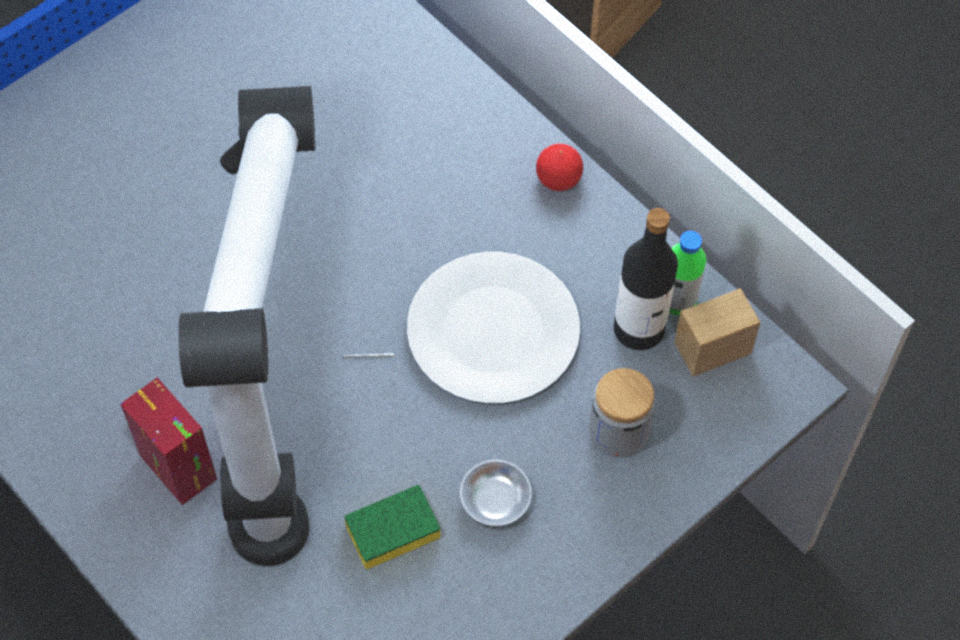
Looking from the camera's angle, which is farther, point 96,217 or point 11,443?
point 96,217

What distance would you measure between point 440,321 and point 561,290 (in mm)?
185

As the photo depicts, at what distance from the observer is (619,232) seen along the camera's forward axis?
268.4 centimetres

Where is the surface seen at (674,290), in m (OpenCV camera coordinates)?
(0.281, -0.043, 2.558)

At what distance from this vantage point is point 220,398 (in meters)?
2.030

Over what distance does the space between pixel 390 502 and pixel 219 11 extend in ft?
3.066

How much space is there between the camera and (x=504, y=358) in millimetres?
2572

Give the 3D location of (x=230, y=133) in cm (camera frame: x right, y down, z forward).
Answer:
(-39.1, -29.2, 276.9)

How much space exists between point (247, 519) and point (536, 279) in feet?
1.955

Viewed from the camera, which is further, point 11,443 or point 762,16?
point 762,16

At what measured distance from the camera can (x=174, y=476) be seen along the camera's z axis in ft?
7.803

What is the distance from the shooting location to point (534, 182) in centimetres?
272.7

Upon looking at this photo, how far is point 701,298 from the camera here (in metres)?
2.628

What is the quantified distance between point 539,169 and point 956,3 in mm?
1578

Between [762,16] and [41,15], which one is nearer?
[41,15]

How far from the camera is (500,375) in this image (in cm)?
255.6

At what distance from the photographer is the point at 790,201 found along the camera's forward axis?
3.601m
